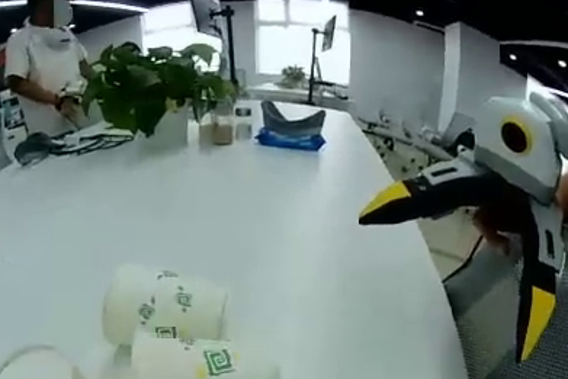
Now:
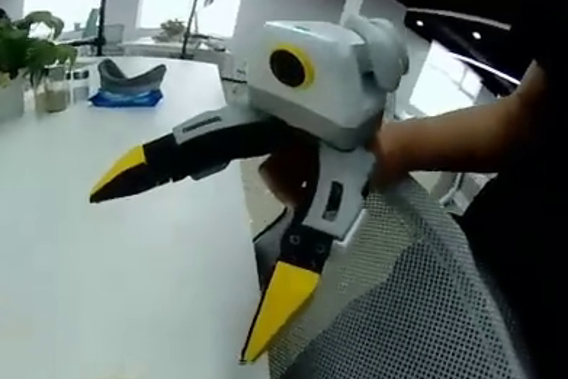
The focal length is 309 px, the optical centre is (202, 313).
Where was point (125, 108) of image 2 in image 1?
[290, 149]
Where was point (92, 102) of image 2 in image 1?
[258, 140]
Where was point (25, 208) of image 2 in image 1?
[231, 227]
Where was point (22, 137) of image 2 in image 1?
[192, 164]
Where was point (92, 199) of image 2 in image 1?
[361, 220]
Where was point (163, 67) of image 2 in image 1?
[322, 113]
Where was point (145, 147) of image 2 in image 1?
[405, 183]
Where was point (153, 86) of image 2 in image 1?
[314, 131]
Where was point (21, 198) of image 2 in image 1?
[222, 217]
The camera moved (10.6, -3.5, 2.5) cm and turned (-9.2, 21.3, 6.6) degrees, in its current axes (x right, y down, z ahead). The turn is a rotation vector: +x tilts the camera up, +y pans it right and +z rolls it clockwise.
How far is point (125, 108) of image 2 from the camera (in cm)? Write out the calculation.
Same point in image 1: (290, 149)
Lens distortion: too large to triangulate
Depth by eye ≈ 59.6 cm
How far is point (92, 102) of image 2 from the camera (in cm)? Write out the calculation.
Same point in image 1: (258, 140)
Lens distortion: too large to triangulate
Depth by eye ≈ 58.8 cm
